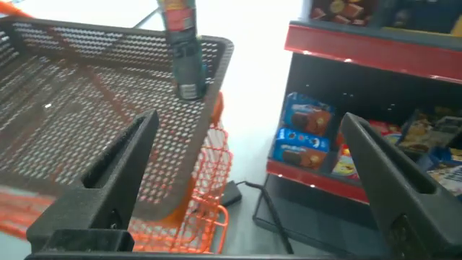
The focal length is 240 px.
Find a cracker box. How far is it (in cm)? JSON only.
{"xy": [300, 147], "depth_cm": 59.6}
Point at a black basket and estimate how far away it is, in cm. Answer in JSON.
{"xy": [85, 73], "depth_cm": 49.4}
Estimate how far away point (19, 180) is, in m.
0.337
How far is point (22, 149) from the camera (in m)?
0.378
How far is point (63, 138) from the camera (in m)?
0.390
